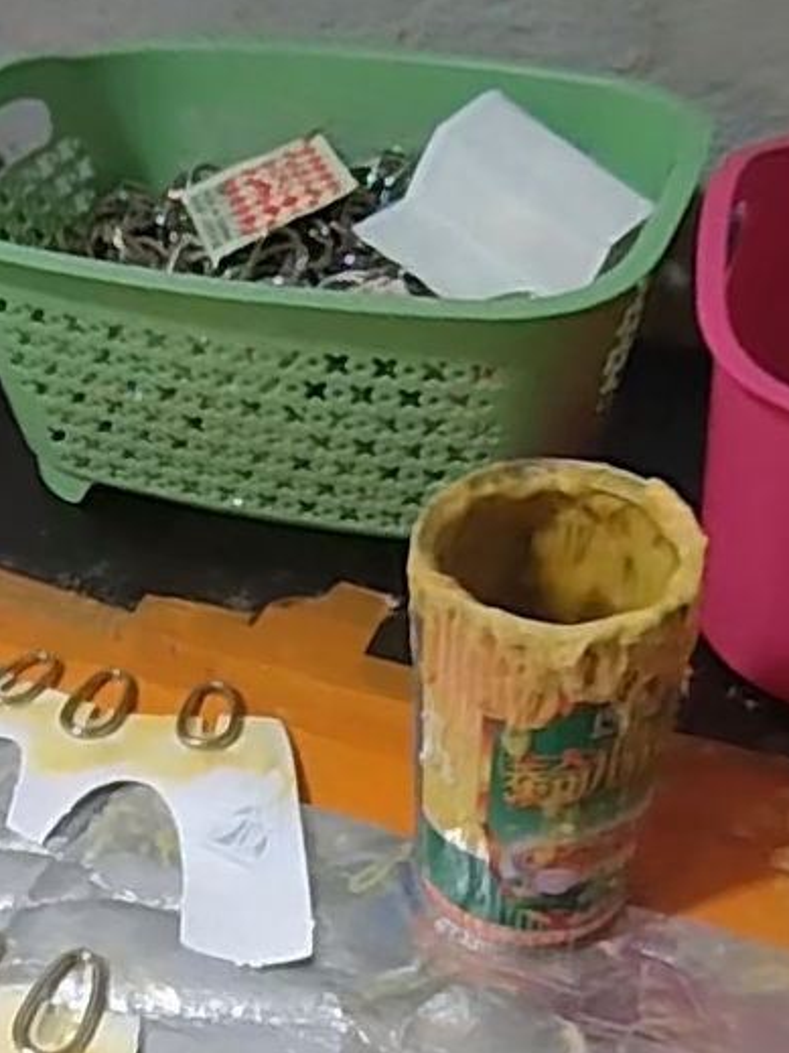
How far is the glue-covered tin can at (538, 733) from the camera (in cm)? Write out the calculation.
Edges: (556, 460), (556, 945)
Actual size ≈ 12.4 cm
Apparent size = 945 - 460 = 485 px
Focal length ≈ 1240 px
Distance from the camera = focal length * actual size / apparent size = 1240 * 12.4 / 485 = 31.7 cm
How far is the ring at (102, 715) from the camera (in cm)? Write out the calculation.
Edges: (68, 734), (133, 676)
Actual size ≈ 2.8 cm
Apparent size = sqrt((133 - 68)^2 + (734 - 676)^2) = 87 px
Distance from the camera = focal length * actual size / apparent size = 1240 * 2.8 / 87 = 39.9 cm
